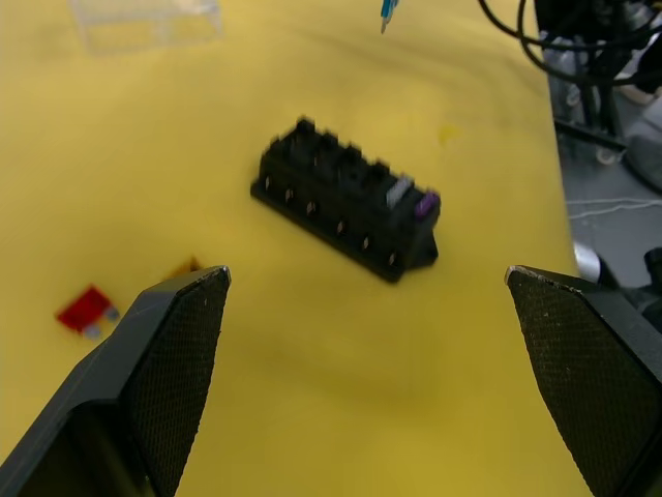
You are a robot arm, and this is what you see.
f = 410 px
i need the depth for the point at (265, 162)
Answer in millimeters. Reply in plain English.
The point at (265, 162) sits about 215 millimetres away.
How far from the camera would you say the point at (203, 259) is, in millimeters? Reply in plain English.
194 millimetres.
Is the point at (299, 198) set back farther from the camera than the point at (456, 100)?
No
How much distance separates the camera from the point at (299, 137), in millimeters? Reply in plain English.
Its depth is about 219 millimetres.
